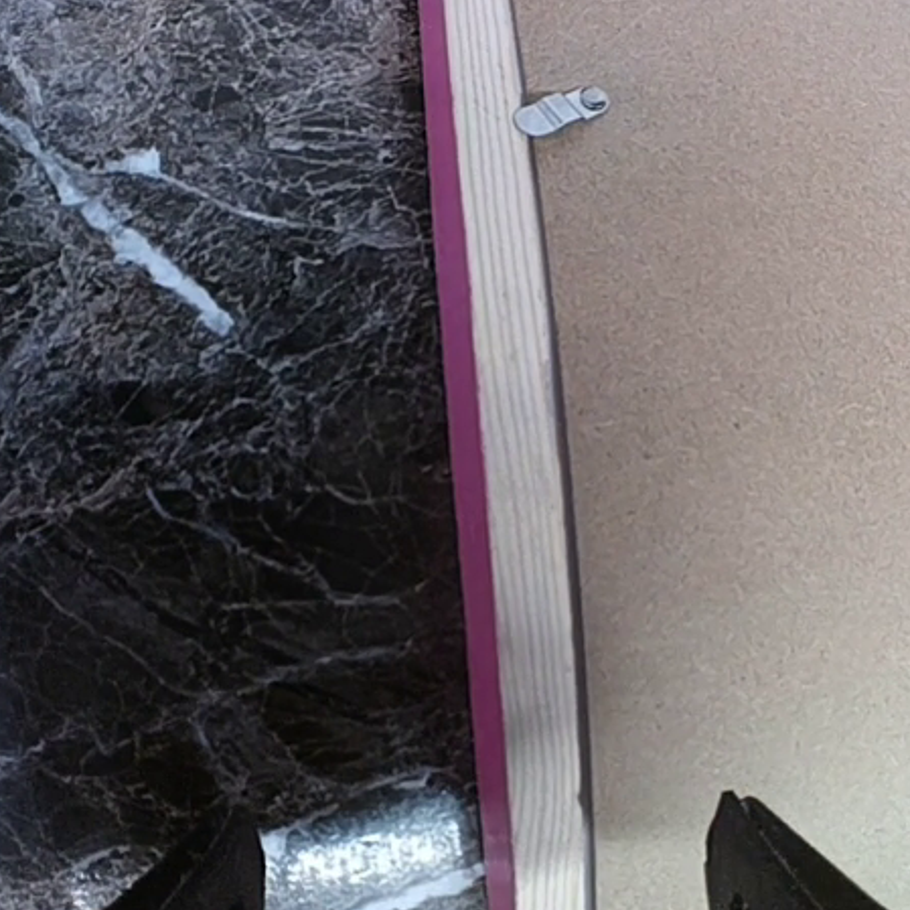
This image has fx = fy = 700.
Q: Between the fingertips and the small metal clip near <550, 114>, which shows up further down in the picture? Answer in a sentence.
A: The fingertips are further down in the picture.
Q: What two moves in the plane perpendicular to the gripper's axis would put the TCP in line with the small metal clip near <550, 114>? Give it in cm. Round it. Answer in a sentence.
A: Move the gripper 1cm right and 10cm up.
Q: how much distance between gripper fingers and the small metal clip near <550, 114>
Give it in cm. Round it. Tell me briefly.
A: Approximately 14cm.
